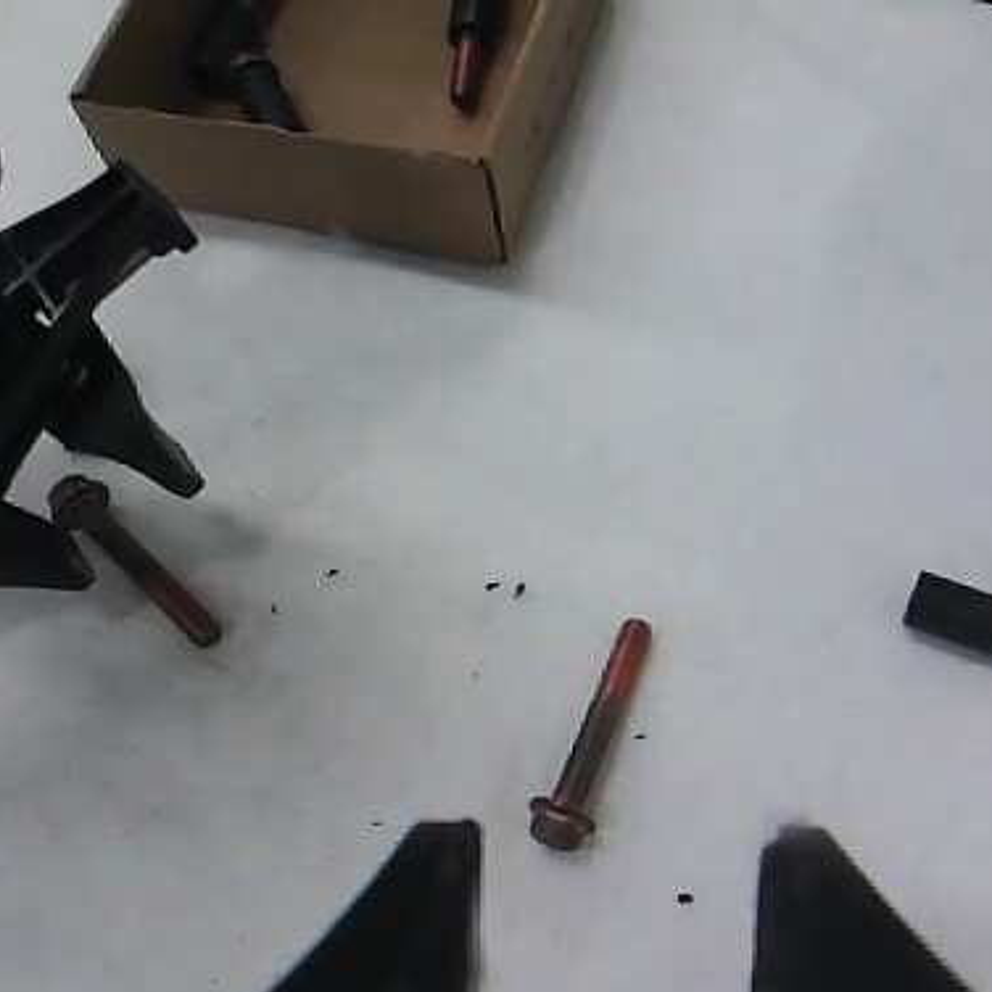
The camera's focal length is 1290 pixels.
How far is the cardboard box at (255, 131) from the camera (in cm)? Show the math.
True size ≈ 16.2 cm
Endpoints: (88, 131), (555, 131)
Apparent size = 555 − 88 = 467 px
Depth = focal length × true size ÷ apparent size = 1290 × 16.2 ÷ 467 = 44.7 cm
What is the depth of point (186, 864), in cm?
38.1
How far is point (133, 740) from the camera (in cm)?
39.8
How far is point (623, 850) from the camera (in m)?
0.38
